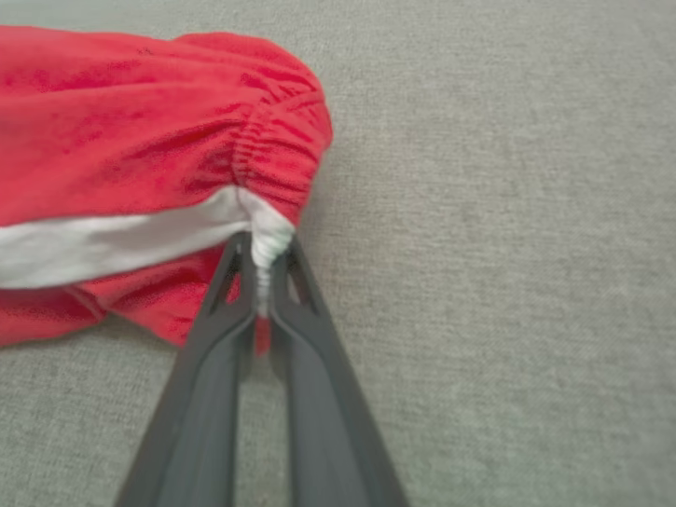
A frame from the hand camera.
Is distance camera to the surface at <628, 245> smaller than 0.3 meters? (yes/no) yes
Is distance camera to the surface at <539, 144> smaller than 0.39 meters? (yes/no) yes
Is distance camera to the surface at <503, 176> smaller than 0.23 meters? (yes/no) yes
Is distance camera to the surface at <643, 308> smaller than 0.06 meters? (yes/no) no
Is distance camera to the surface at <560, 335> smaller than 0.08 meters? (yes/no) no
Is distance camera to the surface at <131, 139> smaller than 0.06 meters? (yes/no) no
How far does the surface at <375, 213> lie from the point of view of this shot? about 0.16 meters
